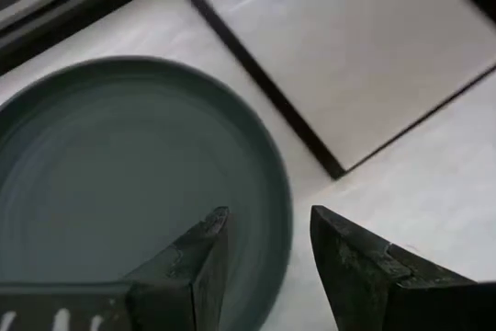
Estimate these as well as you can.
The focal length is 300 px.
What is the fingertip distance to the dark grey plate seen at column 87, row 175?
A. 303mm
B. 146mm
B

